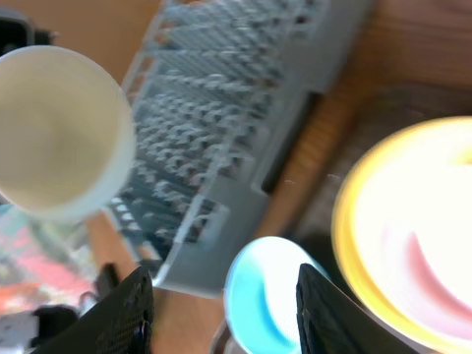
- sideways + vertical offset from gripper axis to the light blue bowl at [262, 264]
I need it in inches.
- It's 2.0 inches right and 7.1 inches down in the gripper's frame.
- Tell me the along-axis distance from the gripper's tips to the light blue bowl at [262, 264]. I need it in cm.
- 22.7 centimetres along the approach axis.
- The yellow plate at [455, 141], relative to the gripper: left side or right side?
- Looks like right.
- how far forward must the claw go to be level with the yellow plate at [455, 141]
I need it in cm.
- Estimated 19.1 centimetres.
